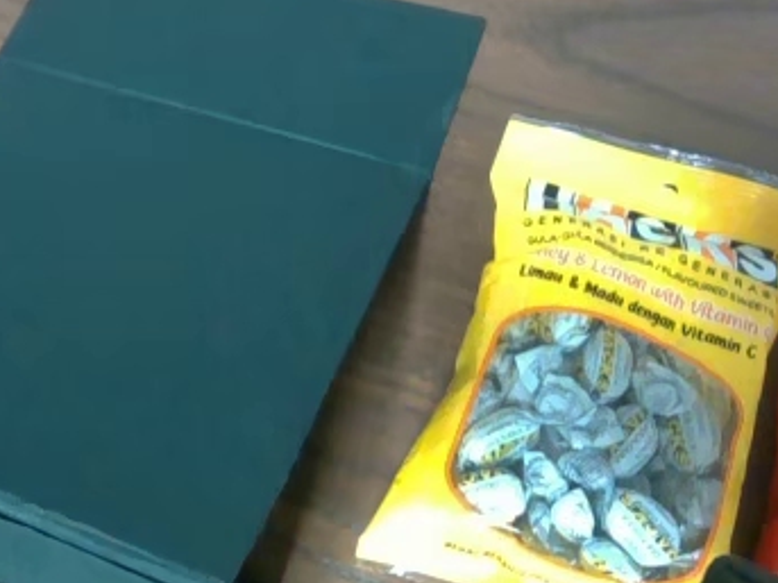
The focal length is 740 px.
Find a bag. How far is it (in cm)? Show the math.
Pixel: (563, 500)
Edges: (466, 338), (750, 439)
Size in the image = √((750 - 466)² + (439 - 338)²) = 301 px
Real size ≈ 9.3 cm
Distance = focal length · real size / size in the image = 740 · 9.3 / 301 = 22.9 cm
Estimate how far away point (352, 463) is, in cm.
26.1
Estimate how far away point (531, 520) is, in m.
0.22
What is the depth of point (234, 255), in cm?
25.2
